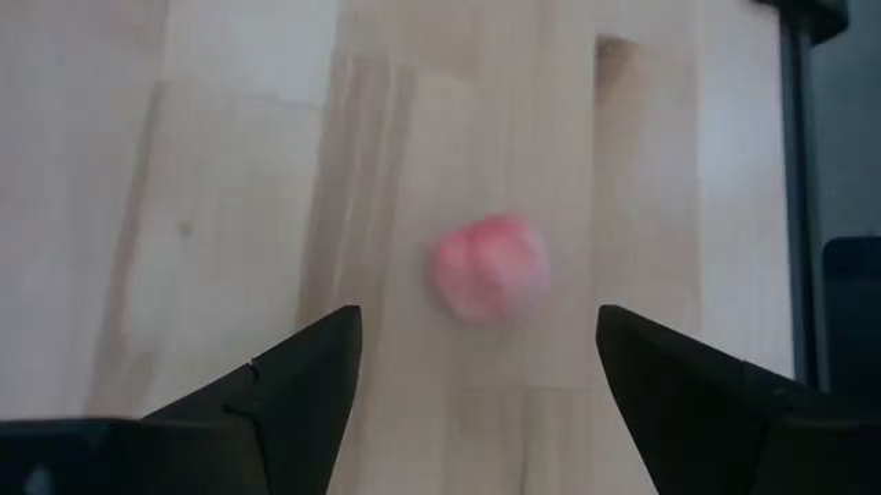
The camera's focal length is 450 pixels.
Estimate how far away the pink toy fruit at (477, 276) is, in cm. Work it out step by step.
True size ≈ 3.3 cm
Endpoints: (440, 292), (544, 249)
Size in the image = sqrt((544 - 440)^2 + (292 - 249)^2) = 113 px
Depth = focal length * true size / size in the image = 450 * 3.3 / 113 = 13.1 cm
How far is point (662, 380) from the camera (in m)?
0.08
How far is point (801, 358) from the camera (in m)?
0.17
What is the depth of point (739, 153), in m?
0.18
